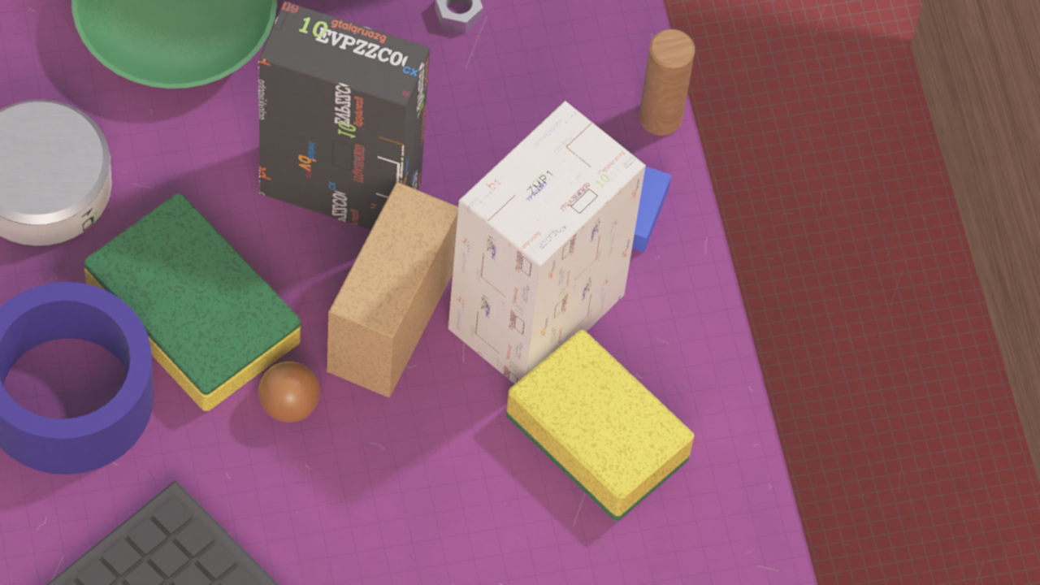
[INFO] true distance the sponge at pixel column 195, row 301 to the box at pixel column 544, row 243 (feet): 0.8
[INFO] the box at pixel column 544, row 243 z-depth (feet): 7.3
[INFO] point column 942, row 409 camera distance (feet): 10.1
